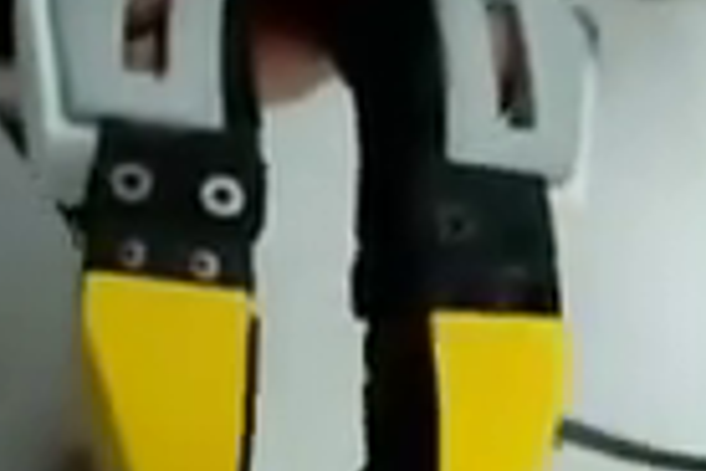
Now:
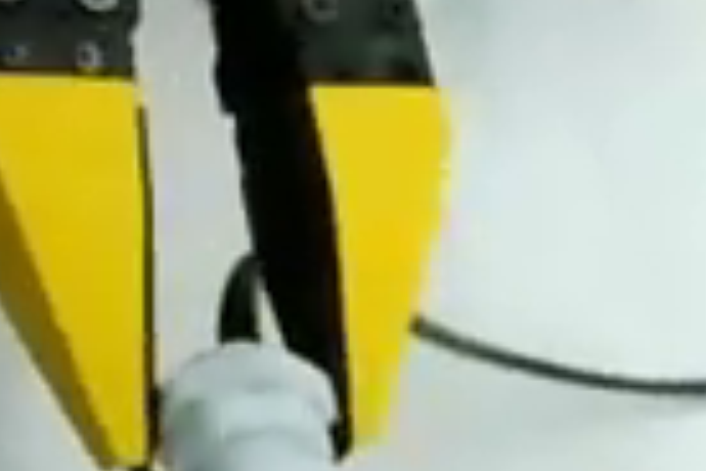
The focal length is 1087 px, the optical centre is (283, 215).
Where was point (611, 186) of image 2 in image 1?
out of view
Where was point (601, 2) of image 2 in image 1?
out of view
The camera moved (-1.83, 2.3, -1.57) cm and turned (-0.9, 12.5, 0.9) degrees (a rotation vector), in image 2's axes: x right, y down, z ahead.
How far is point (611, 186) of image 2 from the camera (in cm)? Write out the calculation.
Match in image 1: out of view, so can't triangulate
Depth by eye ~ 48.1 cm
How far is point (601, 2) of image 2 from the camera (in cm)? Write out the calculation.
Match in image 1: out of view, so can't triangulate
Depth by eye ~ 61.6 cm
